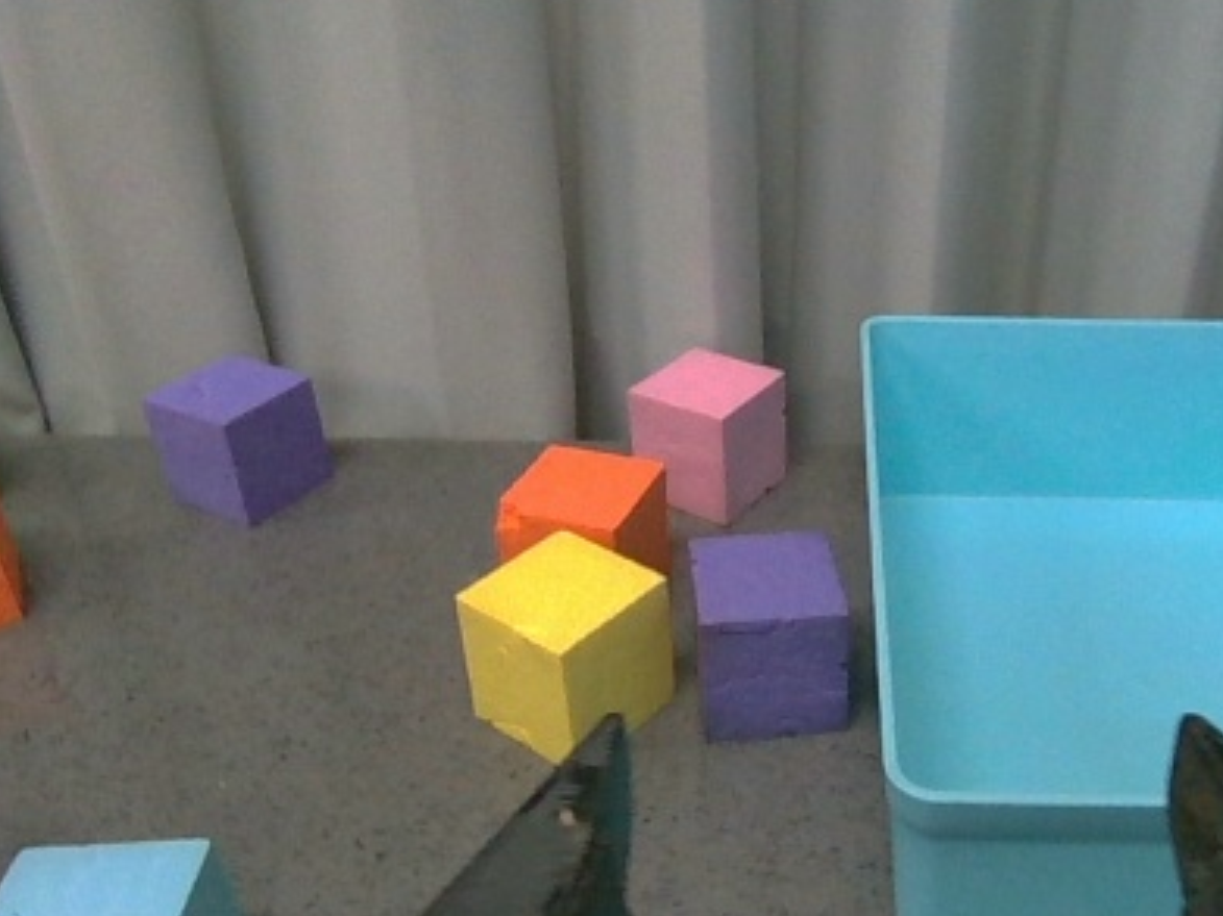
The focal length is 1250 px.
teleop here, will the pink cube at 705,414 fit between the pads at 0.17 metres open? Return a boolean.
true
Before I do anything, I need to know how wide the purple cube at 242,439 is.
0.084 metres
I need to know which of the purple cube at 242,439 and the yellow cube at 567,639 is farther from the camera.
the purple cube
